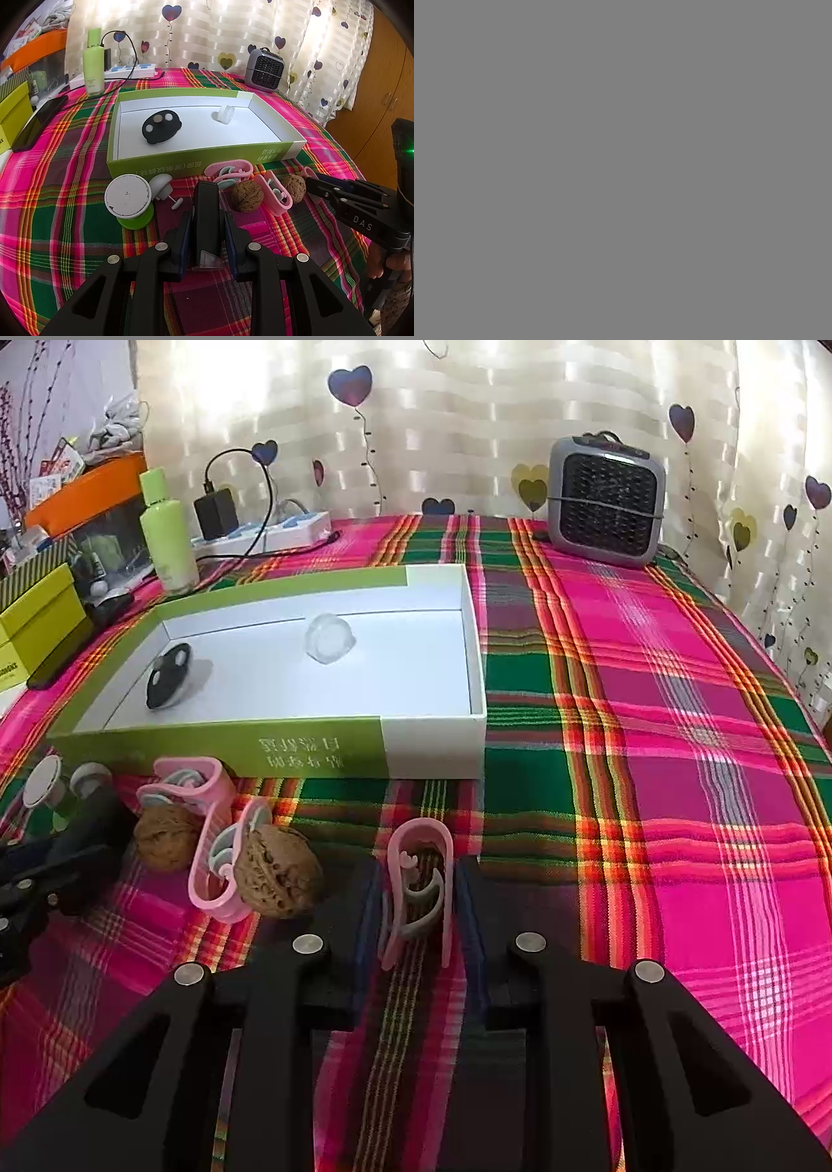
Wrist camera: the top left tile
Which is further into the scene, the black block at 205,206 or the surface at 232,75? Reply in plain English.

When the black block at 205,206 and the surface at 232,75 are compared by camera distance, the farther is the surface at 232,75.

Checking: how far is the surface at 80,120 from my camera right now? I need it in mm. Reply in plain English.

The photo places the surface at 80,120 at a depth of 184 mm.

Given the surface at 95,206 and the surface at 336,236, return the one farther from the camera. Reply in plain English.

Of the surface at 95,206 and the surface at 336,236, the one with the larger depth is the surface at 336,236.

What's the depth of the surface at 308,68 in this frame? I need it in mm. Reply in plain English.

The surface at 308,68 has a depth from the camera of 510 mm.

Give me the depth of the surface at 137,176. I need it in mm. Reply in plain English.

The distance between the lens and the surface at 137,176 is 106 mm.

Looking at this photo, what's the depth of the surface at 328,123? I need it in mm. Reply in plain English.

The surface at 328,123 lies at roughly 791 mm from the camera.

